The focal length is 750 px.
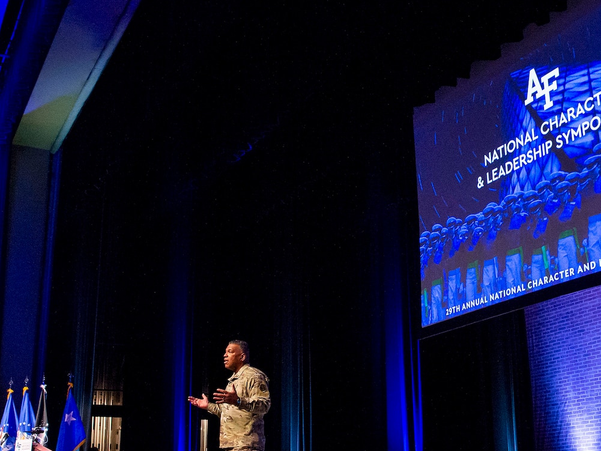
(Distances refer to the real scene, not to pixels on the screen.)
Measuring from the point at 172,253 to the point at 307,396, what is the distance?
3.09 m

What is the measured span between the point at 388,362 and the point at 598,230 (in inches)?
208

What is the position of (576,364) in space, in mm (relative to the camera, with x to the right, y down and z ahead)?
(4071, 2049, 10858)

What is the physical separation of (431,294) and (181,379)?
4909mm

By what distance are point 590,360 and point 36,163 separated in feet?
29.7

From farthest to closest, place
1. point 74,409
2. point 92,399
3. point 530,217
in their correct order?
point 92,399, point 74,409, point 530,217

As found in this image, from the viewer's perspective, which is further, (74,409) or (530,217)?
(74,409)

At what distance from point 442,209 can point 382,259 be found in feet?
12.4

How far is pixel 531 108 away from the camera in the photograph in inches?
271

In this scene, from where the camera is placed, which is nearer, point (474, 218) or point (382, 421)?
point (474, 218)

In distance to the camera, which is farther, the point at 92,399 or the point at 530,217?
the point at 92,399

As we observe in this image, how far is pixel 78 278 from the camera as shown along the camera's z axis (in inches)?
479

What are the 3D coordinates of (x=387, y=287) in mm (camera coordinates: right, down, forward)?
(1283, 920, 10959)

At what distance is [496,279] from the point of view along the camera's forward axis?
22.9ft

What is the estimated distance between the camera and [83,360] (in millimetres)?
11328

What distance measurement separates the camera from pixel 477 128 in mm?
7591

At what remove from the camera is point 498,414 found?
1100 cm

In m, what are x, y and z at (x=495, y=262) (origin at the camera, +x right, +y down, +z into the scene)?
(1.83, 0.35, 6.99)

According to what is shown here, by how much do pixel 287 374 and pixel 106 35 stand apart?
5.70 m

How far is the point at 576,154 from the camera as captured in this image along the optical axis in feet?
20.4

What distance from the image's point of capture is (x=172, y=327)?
11.8 m

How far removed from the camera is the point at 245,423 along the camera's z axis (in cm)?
406

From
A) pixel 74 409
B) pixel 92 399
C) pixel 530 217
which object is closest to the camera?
pixel 530 217
